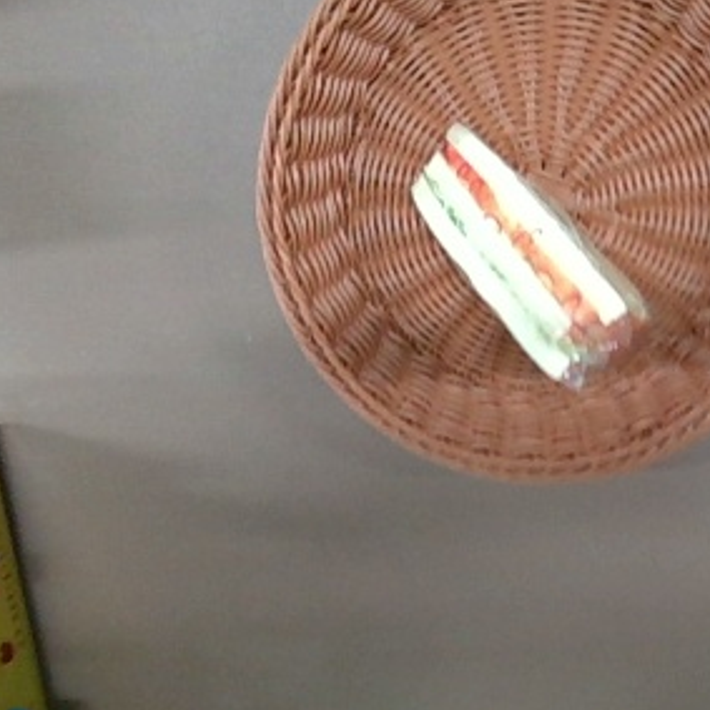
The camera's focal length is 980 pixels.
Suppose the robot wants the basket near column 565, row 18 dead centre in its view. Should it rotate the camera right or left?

right

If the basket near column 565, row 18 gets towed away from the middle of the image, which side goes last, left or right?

left

